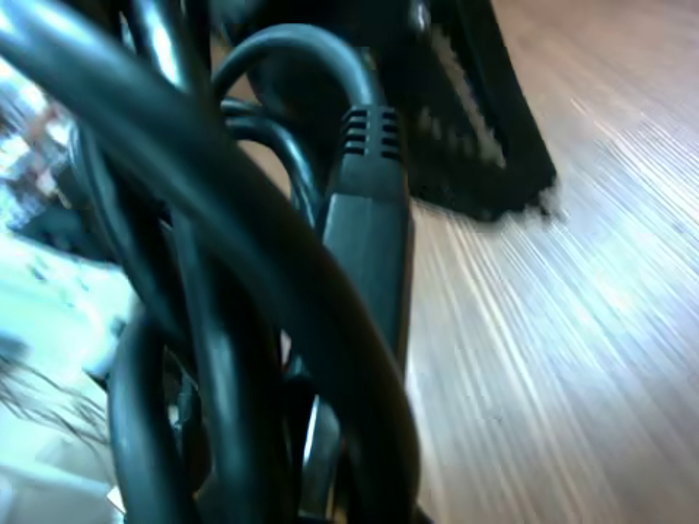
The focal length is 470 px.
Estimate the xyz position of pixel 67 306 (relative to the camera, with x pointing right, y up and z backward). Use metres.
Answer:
(-0.187, -0.029, -0.297)

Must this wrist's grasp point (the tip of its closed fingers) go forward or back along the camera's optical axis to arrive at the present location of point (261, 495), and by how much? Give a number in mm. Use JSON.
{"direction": "back", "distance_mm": 34}

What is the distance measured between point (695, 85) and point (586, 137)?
0.272 feet

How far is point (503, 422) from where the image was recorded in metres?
0.33

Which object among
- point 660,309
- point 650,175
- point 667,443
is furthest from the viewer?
point 650,175

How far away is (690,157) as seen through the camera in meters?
0.36

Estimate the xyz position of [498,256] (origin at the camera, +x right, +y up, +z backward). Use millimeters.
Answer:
(122, 4, -401)

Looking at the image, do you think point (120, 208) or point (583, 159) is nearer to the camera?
point (120, 208)

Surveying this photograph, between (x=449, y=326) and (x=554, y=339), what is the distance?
7.9 centimetres

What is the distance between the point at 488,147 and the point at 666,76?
1.212 feet

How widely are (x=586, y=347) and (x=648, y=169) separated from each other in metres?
0.15

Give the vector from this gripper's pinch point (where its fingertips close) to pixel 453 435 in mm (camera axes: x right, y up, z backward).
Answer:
(80, -87, -242)

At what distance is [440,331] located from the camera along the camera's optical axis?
1.281 ft

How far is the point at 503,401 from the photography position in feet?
1.09

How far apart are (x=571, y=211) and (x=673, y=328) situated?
0.12m

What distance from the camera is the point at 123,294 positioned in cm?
33.0

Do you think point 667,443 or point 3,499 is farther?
point 3,499

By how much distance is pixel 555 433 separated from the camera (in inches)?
12.04

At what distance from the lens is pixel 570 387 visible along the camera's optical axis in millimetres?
316

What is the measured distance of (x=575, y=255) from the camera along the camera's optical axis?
0.37 meters

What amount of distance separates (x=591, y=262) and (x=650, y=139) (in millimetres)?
120

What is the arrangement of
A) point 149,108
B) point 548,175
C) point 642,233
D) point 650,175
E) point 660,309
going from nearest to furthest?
1. point 149,108
2. point 548,175
3. point 660,309
4. point 642,233
5. point 650,175

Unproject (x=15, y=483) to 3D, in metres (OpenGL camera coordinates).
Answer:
(-1.295, -0.863, -1.712)

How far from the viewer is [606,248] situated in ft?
1.17

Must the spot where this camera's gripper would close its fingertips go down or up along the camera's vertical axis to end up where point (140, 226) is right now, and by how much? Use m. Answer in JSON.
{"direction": "up", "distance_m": 0.041}

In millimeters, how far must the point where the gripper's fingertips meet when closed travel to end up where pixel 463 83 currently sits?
109

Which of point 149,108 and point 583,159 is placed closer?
point 149,108
